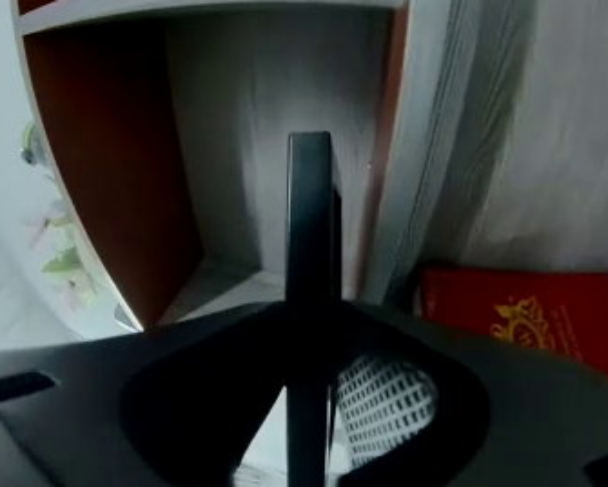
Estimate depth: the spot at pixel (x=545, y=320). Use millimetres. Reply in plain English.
I'd estimate 223 millimetres.
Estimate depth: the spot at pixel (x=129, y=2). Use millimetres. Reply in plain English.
I'd estimate 67 millimetres.
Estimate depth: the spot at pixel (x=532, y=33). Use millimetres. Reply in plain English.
I'd estimate 119 millimetres.
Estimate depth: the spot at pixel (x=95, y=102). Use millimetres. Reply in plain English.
I'd estimate 156 millimetres.
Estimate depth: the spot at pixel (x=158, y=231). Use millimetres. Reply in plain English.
I'd estimate 271 millimetres.
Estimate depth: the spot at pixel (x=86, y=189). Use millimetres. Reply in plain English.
I'd estimate 175 millimetres.
